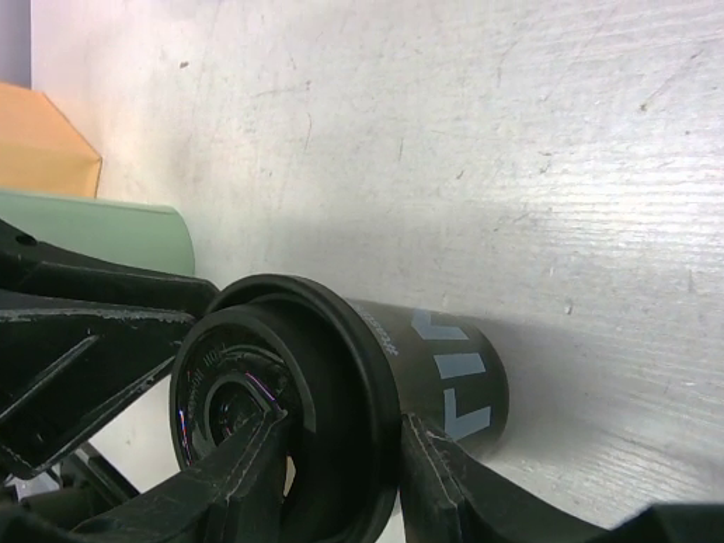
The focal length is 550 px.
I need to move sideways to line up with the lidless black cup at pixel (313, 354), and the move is 0.5 centimeters left.
